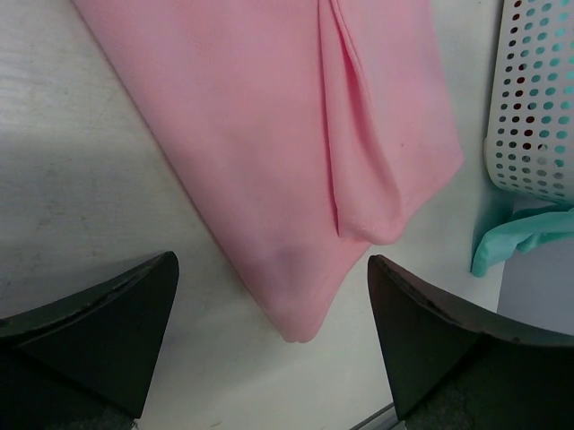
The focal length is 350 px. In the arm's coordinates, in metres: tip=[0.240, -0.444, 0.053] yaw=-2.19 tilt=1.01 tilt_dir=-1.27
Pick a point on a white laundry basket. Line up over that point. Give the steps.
White laundry basket: pixel (537, 98)
Going straight down, the gripper lands at: (232, 247)
Gap right in the image ≈ 0.272 m
Gap up in the image ≈ 0.097 m
Image right, in the arm's axes = (cos(yaw), sin(yaw)) = (cos(-2.19), sin(-2.19)) = (-0.580, -0.814)
Image up, in the arm's axes = (-sin(yaw), cos(yaw)) = (0.814, -0.580)
Move = gap right × image right + gap up × image up = 0.272 × (-0.580, -0.814) + 0.097 × (0.814, -0.580) = (-0.079, -0.278) m
Target = tip + move = (0.240, -0.444) + (-0.079, -0.278) = (0.161, -0.722) m
Length of the move = √((-0.079)² + (-0.278)²) = 0.289 m
Lined up already (within 0.02 m)? 0.289 ≥ 0.02, so no
